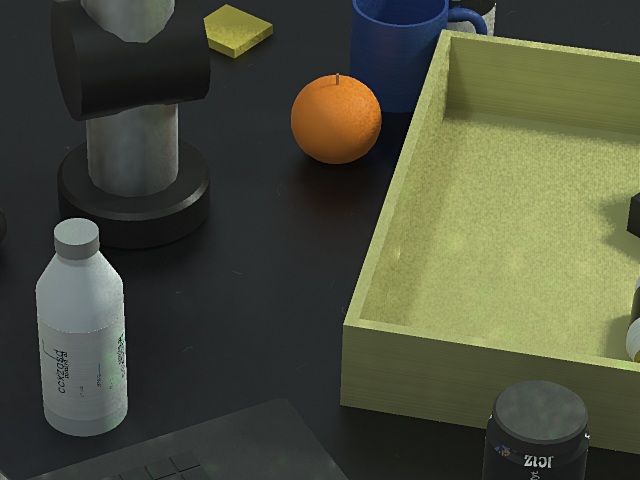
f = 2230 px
Question: Estimate the real-world distance between the mug at 399,46 and the bottle at 81,334. Answer in cm. Digits only.
Answer: 47

Question: how far between the spot at pixel 455,293 and the jar at 536,434
Answer in cm. Digits only.
Answer: 30

Question: I need to know if the tile at 234,30 is closer than 100 centimetres to the camera. Reply YES or NO.
Answer: NO.

Question: Which one's further back, the jar at 536,434 or the spot at pixel 547,287?
Answer: spot at pixel 547,287

